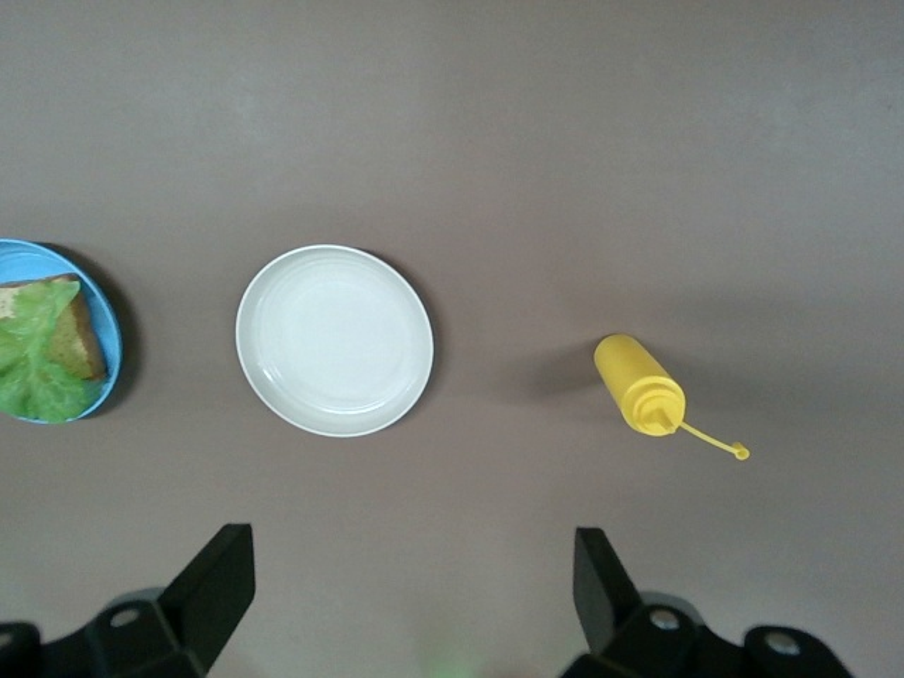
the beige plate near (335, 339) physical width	20.0 centimetres
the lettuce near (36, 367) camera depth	55.8 centimetres
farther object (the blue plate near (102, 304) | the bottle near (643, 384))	The blue plate
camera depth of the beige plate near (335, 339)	56.0 centimetres
